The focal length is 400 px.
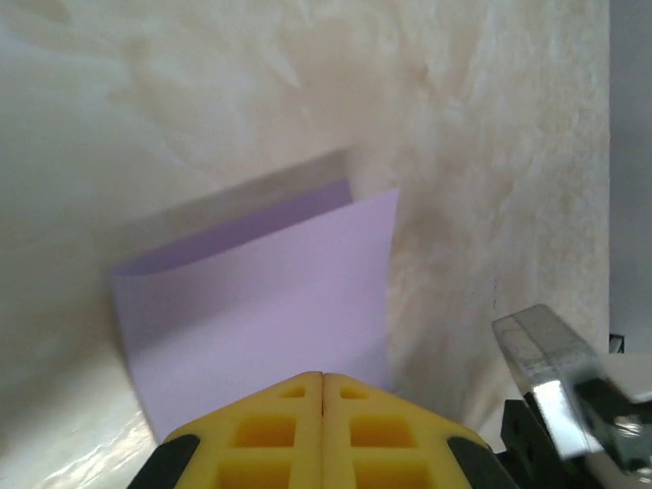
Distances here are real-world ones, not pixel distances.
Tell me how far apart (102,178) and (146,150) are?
0.014 meters

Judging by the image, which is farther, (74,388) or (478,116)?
(478,116)

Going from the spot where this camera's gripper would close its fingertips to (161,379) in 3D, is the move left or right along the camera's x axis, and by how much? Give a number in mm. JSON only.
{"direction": "left", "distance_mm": 45}

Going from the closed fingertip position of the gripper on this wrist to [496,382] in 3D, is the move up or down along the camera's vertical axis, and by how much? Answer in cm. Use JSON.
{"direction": "down", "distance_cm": 5.7}

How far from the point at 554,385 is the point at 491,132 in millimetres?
167

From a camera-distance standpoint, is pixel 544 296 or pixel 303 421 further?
pixel 544 296

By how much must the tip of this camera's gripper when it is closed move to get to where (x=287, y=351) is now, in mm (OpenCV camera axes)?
(-12, 3, 49)

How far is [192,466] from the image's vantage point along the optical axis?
5.6 cm

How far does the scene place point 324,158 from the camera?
0.491ft

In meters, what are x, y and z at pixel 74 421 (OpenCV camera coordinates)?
(-0.060, 0.043, 0.097)

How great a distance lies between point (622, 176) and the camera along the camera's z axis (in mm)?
518

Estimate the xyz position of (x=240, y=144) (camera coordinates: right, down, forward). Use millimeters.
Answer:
(-24, -32, 125)

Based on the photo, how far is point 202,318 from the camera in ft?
0.391

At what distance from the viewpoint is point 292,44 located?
0.446ft

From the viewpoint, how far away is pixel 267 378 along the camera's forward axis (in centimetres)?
13.7

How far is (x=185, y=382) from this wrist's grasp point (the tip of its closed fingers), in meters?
0.046

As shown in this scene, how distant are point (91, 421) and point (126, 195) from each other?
0.058m

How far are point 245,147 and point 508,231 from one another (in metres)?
0.210

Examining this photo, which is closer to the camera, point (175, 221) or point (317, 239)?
point (175, 221)

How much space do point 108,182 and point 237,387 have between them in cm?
7.3

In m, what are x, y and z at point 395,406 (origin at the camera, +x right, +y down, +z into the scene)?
(0.014, 0.029, 0.074)

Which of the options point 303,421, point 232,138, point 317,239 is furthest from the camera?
point 317,239

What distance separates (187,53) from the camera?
0.111 metres

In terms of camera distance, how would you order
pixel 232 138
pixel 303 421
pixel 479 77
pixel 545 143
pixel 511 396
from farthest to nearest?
pixel 545 143 > pixel 511 396 > pixel 479 77 > pixel 232 138 > pixel 303 421

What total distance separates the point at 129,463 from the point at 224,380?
3.3 cm

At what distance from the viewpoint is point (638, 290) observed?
1.779ft

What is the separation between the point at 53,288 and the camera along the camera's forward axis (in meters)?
0.093
